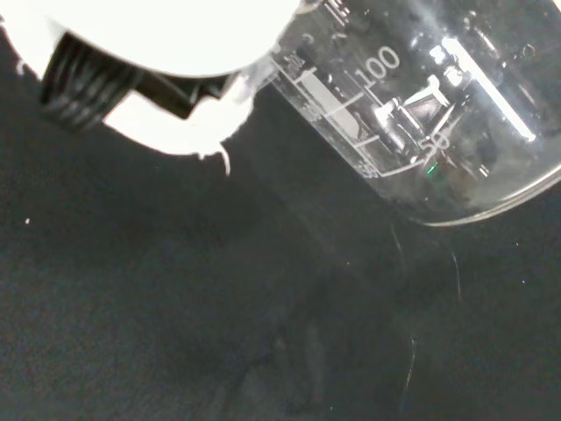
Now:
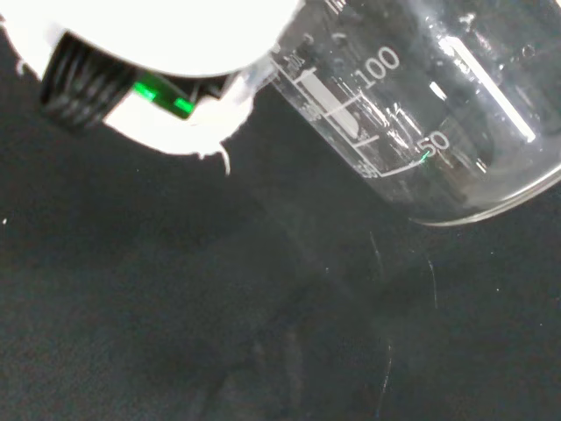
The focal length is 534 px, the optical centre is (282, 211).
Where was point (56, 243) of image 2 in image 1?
[78, 242]
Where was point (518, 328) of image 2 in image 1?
[544, 320]
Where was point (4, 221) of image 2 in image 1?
[27, 221]
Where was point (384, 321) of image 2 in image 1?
[406, 315]
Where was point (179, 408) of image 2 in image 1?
[202, 403]
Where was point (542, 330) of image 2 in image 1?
out of view
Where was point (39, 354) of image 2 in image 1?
[63, 351]
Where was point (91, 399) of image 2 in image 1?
[116, 395]
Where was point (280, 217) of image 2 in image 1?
[299, 212]
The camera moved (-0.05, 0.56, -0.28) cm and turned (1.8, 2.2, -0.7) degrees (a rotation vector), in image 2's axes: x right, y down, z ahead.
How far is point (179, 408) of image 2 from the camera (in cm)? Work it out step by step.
Match in image 1: (202, 403)
Lens distortion: small
Corrected for the turn = (202, 403) rotated by (-1.8, -2.2, 0.7) degrees = (177, 422)
Parallax in y = 422 - 408 = 14 px
Pixels from centre = 422 - 211 = 211 px
Depth = (focal length × move down - pixels from centre × move ahead) / parallax = (534 × 0.56 - 211 × (-0.28)) / 14 = (299.04 - (-59.08)) / 14 = 358.12 / 14 = 25.6 cm
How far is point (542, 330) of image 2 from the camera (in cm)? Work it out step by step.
Match in image 1: out of view, so can't triangulate
Depth by eye ≈ 32.7 cm
